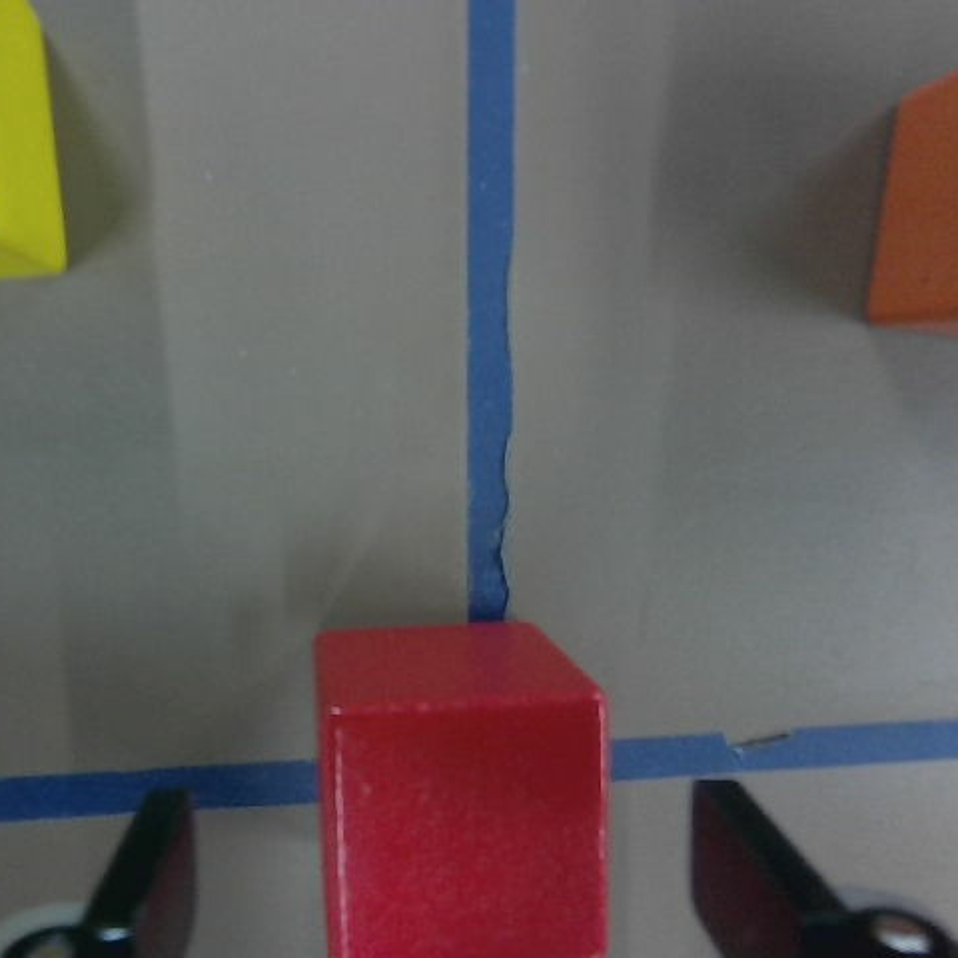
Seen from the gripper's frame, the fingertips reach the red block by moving 0.4 cm to the right, 0.5 cm up and 0.2 cm back.
